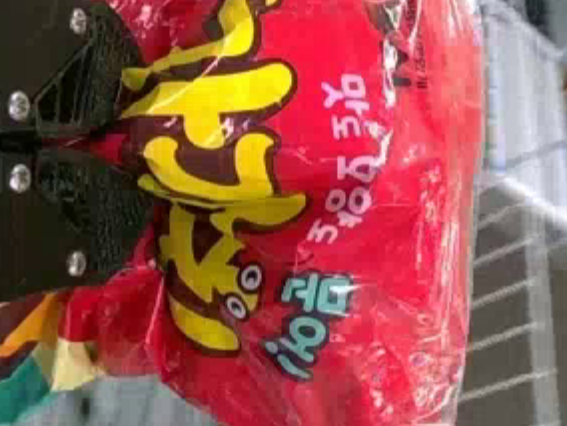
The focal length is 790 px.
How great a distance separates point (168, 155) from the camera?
163mm

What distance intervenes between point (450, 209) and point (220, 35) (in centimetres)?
6.6

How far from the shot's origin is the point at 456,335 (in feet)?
0.637

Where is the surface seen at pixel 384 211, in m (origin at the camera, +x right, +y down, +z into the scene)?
(0.022, 0.000, 0.171)

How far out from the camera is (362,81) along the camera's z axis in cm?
16.9

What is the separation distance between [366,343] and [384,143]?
0.046 m

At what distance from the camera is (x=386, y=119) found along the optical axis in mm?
170

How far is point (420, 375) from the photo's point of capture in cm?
18.8

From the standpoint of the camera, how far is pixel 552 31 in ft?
6.588

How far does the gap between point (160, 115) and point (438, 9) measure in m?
0.074

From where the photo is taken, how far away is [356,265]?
0.574ft

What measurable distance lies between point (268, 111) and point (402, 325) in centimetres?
5.9

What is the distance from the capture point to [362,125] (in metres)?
0.167

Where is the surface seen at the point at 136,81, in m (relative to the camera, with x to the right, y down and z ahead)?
(-0.030, -0.028, 0.171)

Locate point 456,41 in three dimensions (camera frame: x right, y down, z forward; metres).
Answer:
(0.043, -0.043, 0.193)

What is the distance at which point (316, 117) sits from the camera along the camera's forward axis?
0.164m
